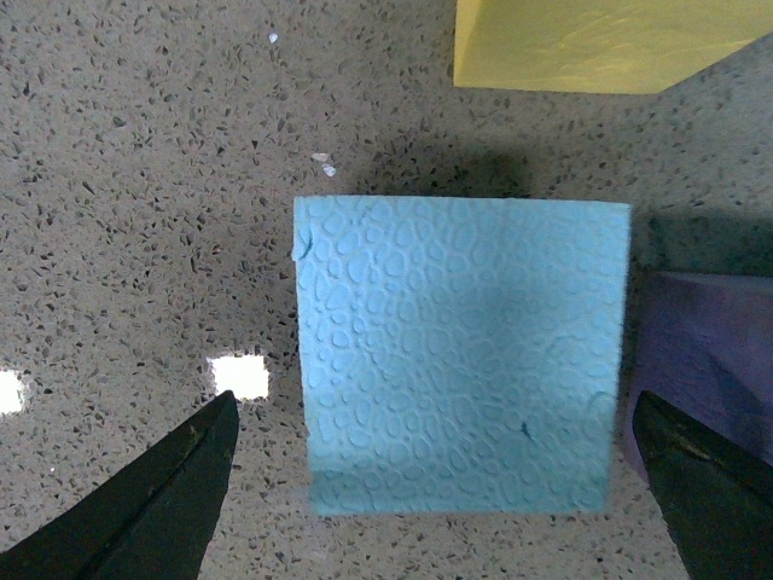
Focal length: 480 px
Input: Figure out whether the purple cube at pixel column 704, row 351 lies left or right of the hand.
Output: Right, that's it.
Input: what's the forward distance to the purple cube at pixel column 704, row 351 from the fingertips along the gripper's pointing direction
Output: Close to 0.8 cm.
